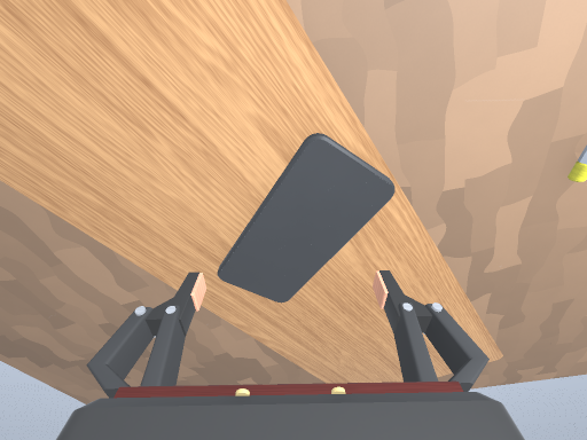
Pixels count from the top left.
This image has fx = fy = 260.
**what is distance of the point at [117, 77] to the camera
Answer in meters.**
0.135 meters.

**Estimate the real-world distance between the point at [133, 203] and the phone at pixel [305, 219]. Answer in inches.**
4.7 inches.

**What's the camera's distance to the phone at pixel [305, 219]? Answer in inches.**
7.1 inches.

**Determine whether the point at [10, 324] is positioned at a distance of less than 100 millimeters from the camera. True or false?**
False.

